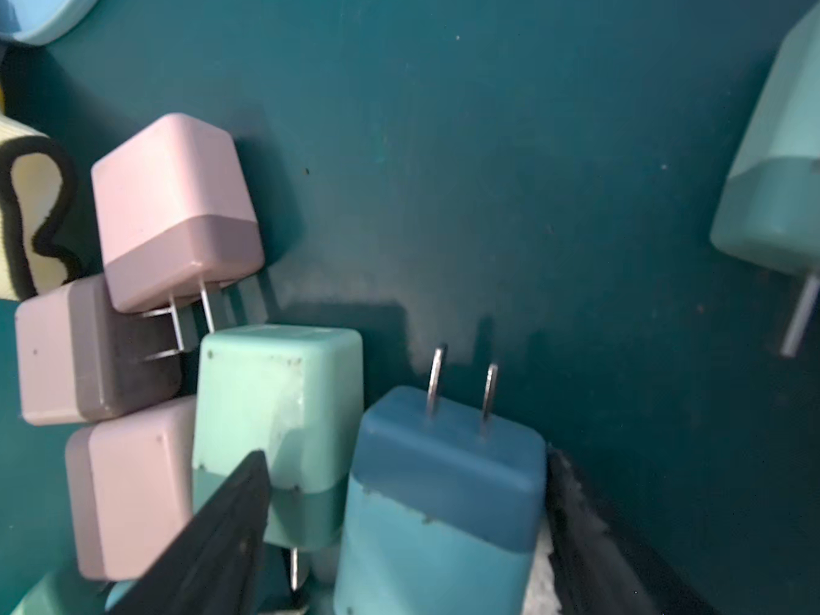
(1) How would you describe where the pale green plug near (277, 403) is, relative to the fingers, on all three gripper axes? Answer in centimeters. Use a full sentence.
Solution: In gripper coordinates, the offset from the fingertips to the pale green plug near (277, 403) is 3.4 cm left, 1.2 cm up and 1.3 cm forward.
(2) How far would my fingertips travel in a straight line to get to the teal plug near (440, 511)? Answer in centimeters. Use a full sentence.
Solution: The teal plug near (440, 511) lies roughly 1.3 cm from the fingertips.
